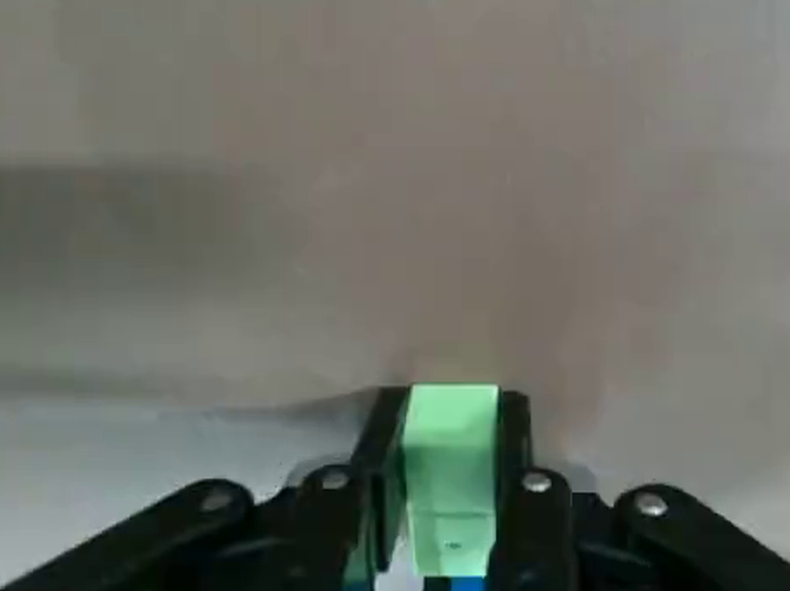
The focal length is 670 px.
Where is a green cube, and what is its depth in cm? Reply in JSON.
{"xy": [453, 472], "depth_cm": 13.9}
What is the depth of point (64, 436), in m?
0.157
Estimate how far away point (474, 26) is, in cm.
12.1
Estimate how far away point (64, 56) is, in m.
0.123
